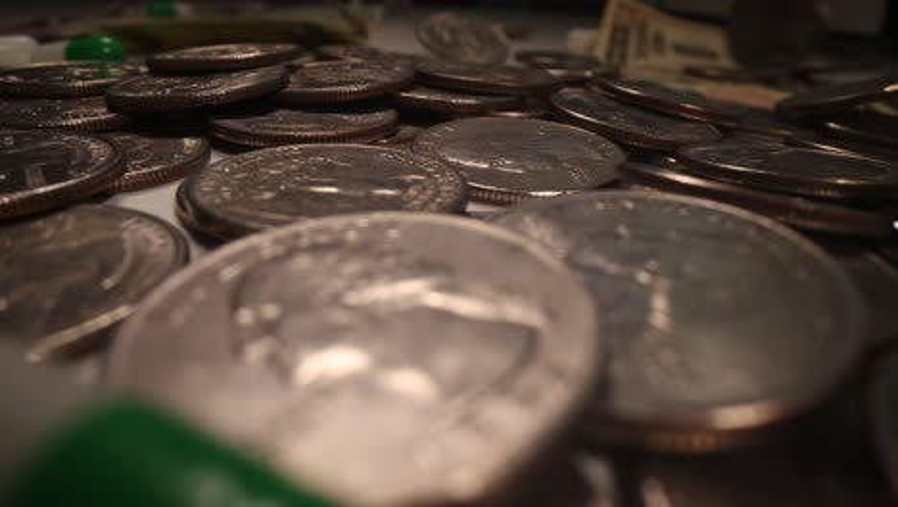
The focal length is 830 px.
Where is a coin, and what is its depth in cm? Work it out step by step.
Pixel: (701, 315)
Edge pixels: (505, 212), (831, 388)
Span in pixels = √((831 - 505)² + (388 - 212)²) = 370 px
Physical span ≈ 2.4 cm
Depth = focal length · physical span / span in pixels = 830 · 2.4 / 370 = 5.4 cm
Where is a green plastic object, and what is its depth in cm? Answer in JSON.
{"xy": [94, 48], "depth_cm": 12.0}
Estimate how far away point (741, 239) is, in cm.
6.0
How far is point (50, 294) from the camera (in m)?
0.058
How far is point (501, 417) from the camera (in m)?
0.045
